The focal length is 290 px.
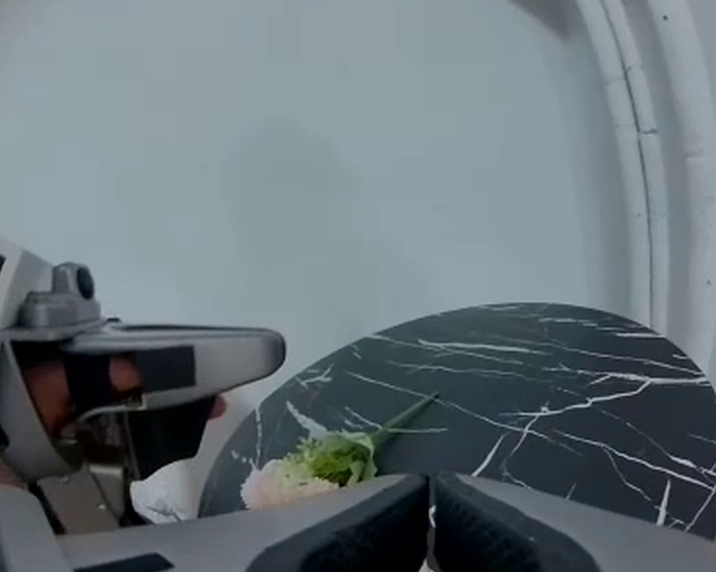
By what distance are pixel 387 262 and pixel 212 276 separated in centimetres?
48.8

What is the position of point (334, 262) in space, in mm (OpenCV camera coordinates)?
(-65, -65, 836)

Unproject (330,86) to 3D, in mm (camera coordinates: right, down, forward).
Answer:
(-94, -551, 768)

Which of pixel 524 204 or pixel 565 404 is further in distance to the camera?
pixel 524 204

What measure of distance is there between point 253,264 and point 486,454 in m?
0.73

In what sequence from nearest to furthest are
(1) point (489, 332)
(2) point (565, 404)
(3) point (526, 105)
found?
(2) point (565, 404) < (1) point (489, 332) < (3) point (526, 105)

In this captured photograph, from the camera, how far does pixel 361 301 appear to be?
0.86m

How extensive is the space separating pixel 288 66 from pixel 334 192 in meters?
0.39

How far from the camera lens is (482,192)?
83.8 centimetres

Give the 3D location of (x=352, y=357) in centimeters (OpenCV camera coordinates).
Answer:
(-1.8, 18.3, 74.7)

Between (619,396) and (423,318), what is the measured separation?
2.015ft

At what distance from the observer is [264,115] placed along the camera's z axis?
2.514ft

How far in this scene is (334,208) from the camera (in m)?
0.82

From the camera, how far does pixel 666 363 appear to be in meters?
0.28

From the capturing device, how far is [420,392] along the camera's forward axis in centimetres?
47.6

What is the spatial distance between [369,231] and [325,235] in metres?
0.12

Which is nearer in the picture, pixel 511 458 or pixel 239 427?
pixel 511 458

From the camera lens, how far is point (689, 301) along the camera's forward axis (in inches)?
16.93

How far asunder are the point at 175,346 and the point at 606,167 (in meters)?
1.27

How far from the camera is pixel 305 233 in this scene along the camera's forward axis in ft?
2.69

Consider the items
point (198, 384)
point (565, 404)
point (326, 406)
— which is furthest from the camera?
point (326, 406)

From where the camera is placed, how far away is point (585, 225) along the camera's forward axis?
878 mm

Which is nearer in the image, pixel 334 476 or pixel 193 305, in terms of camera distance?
pixel 334 476
